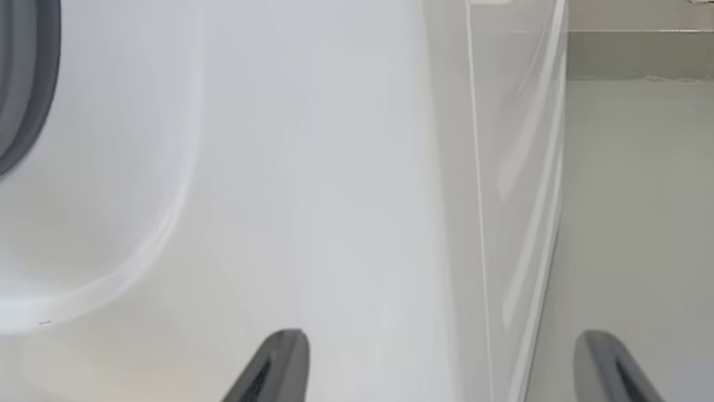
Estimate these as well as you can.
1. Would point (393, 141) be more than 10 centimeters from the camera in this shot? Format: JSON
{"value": true}
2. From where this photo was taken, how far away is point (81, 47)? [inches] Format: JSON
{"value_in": 9.8}
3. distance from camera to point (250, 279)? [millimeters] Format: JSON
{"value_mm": 269}
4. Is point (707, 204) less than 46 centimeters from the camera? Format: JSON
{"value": false}
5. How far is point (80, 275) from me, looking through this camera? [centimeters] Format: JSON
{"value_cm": 33.3}
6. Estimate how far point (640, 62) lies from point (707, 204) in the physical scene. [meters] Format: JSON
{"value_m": 0.273}
